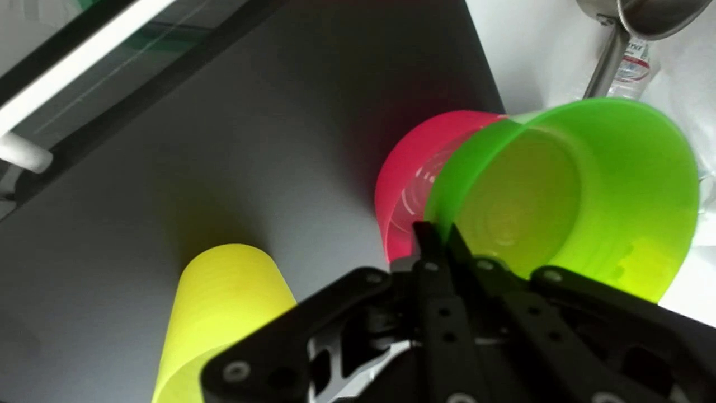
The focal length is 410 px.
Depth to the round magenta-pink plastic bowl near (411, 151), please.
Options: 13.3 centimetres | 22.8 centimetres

22.8 centimetres

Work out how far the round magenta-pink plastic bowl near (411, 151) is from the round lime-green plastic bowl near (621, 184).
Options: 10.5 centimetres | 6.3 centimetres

10.5 centimetres

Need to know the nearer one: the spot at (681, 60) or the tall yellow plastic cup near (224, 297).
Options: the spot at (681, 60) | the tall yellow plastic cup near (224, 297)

the tall yellow plastic cup near (224, 297)

